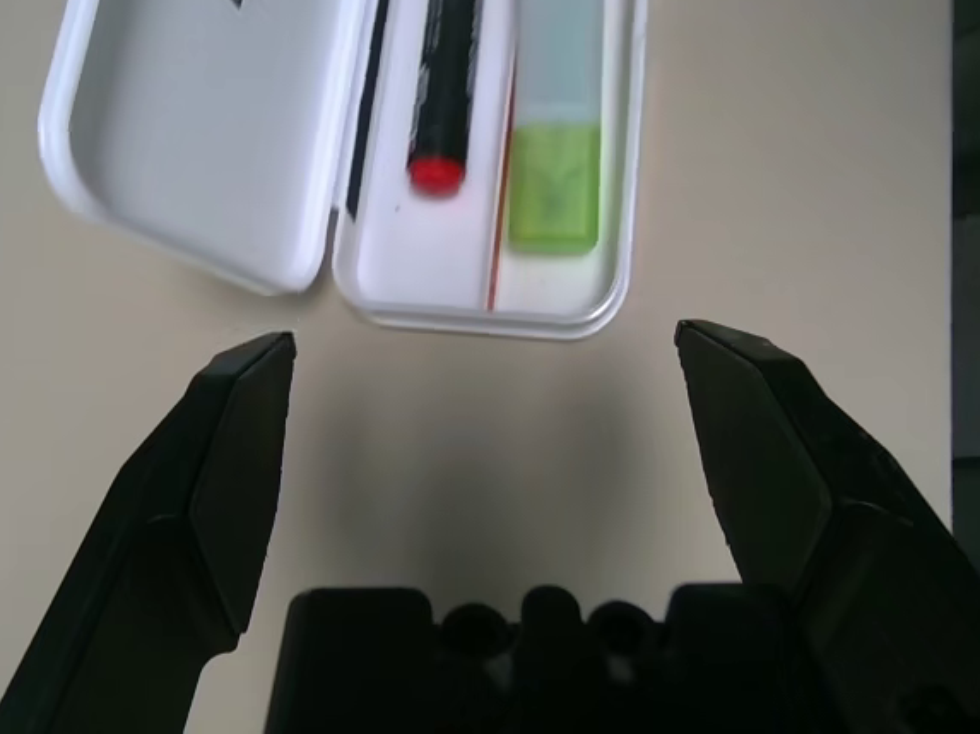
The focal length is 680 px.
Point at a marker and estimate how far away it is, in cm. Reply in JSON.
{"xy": [440, 122], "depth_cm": 20.6}
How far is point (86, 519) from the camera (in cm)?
20.6
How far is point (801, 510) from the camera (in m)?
0.081
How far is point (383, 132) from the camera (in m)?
0.219
